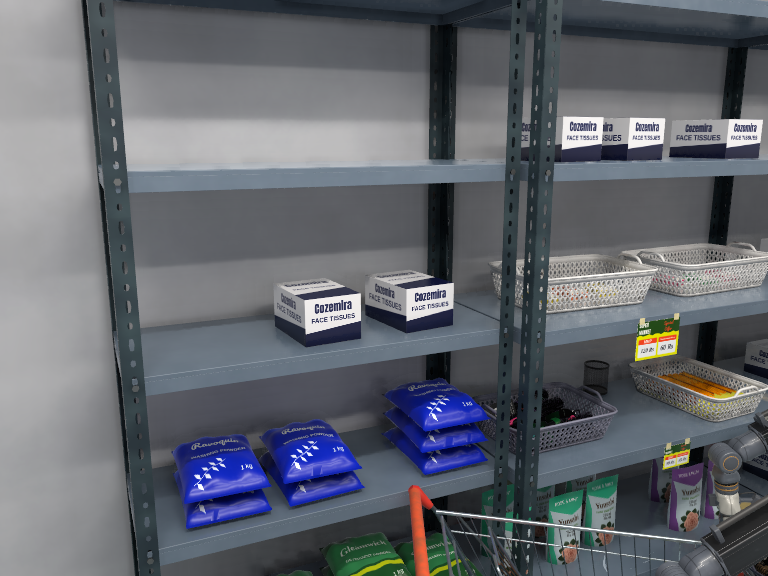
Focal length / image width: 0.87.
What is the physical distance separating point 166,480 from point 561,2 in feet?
4.806

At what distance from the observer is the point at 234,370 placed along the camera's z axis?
139.4 centimetres

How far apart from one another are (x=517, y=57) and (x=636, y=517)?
156.7 centimetres

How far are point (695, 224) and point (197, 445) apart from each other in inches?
73.11

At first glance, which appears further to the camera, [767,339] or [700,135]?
[767,339]

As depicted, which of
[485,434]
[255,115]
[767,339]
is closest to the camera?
[255,115]

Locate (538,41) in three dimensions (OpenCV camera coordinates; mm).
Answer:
(342, -546, 1485)

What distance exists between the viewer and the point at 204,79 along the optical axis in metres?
1.623

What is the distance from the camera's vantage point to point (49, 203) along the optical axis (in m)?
1.538

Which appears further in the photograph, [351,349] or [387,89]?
[387,89]

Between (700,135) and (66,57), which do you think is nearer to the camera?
(66,57)

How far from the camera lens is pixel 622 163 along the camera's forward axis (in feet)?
5.328

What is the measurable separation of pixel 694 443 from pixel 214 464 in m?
1.349

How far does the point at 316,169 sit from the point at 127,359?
1.739ft

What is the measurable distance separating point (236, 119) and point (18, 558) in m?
1.218

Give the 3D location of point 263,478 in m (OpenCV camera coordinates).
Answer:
(-0.273, 0.432, 1.521)

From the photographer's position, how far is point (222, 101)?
1.650 meters

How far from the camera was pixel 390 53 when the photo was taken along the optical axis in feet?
5.922

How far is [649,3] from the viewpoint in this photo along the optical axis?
1563mm

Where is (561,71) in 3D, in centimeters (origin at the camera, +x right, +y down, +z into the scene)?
(54.0, -65.9, 204.2)

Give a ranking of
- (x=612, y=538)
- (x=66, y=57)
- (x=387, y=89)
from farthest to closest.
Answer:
(x=612, y=538)
(x=387, y=89)
(x=66, y=57)

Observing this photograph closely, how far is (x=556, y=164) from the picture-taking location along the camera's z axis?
5.067ft

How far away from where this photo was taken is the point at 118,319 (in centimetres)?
127.6
